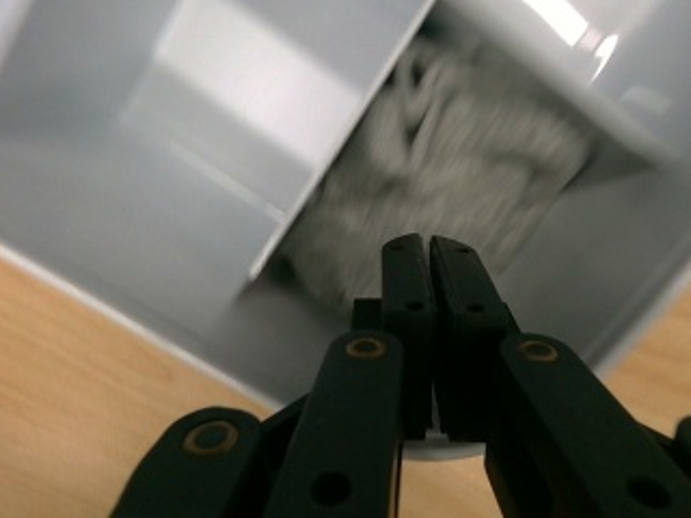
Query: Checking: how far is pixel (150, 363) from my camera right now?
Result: 174 mm
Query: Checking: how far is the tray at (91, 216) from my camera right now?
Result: 101 mm
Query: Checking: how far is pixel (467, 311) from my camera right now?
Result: 73 mm
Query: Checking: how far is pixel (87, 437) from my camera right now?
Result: 184 mm
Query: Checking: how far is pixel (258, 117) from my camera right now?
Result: 146 mm
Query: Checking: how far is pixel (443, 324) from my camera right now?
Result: 77 mm
